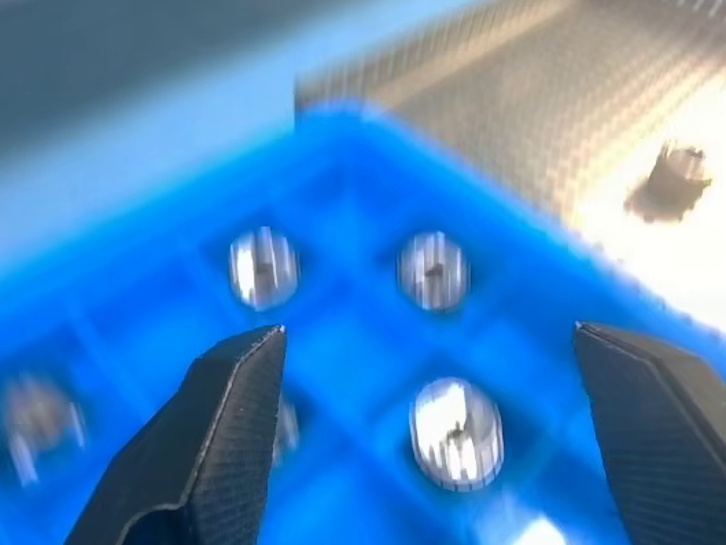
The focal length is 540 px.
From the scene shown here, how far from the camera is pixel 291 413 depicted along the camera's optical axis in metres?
0.214

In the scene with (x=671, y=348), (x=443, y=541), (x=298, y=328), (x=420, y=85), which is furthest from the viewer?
(x=420, y=85)

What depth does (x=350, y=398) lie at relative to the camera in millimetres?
224

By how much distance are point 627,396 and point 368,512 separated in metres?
0.138

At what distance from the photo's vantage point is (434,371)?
229 millimetres

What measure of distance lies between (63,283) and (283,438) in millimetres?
108

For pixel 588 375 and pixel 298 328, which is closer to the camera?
pixel 588 375

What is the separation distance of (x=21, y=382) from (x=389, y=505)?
0.152m

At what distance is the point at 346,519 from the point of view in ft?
0.630

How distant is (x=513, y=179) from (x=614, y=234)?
73mm

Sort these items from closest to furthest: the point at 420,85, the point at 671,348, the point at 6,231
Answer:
the point at 671,348, the point at 6,231, the point at 420,85

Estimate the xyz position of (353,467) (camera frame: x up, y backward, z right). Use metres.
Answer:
(-0.075, -0.203, -0.004)

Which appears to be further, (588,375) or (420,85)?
(420,85)

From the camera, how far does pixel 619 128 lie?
0.400 m

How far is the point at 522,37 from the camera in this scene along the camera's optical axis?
1.621 ft

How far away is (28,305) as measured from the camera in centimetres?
21.0

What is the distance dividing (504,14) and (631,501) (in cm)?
48.9

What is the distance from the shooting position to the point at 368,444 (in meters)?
0.201

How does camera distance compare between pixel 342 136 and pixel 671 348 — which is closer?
pixel 671 348

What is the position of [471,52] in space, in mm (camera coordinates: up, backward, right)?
(187, -465, 92)

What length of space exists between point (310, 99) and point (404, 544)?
289mm

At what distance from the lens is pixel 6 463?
193 mm

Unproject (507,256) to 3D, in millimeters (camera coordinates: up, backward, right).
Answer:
(7, -235, 63)
